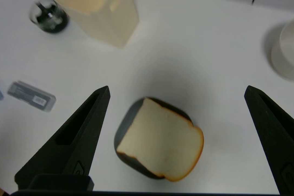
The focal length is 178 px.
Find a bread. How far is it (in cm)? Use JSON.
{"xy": [160, 141], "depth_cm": 29.7}
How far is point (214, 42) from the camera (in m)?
0.389
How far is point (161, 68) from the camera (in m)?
0.388
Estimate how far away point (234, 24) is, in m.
0.395
